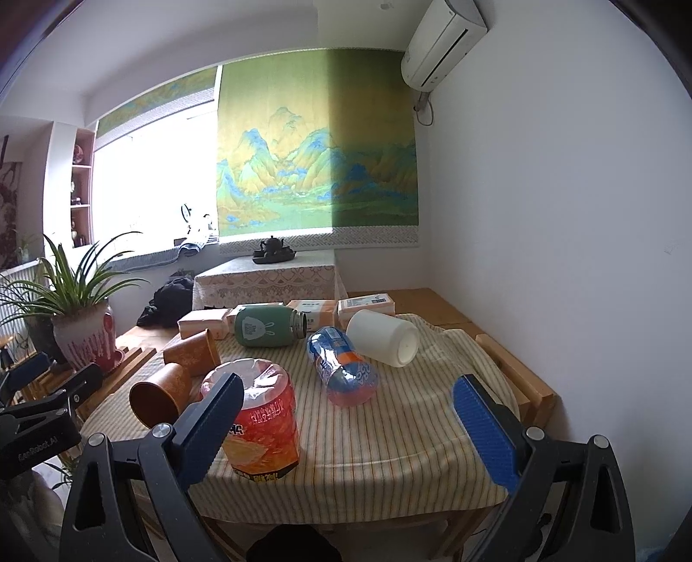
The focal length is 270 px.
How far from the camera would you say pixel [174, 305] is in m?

roughly 1.335 m

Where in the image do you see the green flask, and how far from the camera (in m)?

[266, 327], 0.445 m

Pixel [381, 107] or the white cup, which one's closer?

the white cup

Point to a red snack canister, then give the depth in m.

[262, 422], 0.183 m

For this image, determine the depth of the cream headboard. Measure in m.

I'd need a view that shows the cream headboard, and this one doesn't.

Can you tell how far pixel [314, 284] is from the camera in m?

roughly 1.207 m

